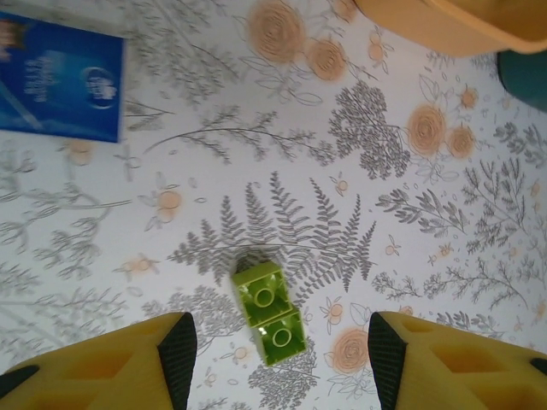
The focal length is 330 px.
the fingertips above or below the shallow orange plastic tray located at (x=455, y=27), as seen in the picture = below
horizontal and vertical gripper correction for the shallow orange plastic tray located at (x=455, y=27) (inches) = right by 4, up by 3
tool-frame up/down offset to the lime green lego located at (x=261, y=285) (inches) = down by 3
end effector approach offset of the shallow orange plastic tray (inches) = 7
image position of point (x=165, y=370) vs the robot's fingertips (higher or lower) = lower
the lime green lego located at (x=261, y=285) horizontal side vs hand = left
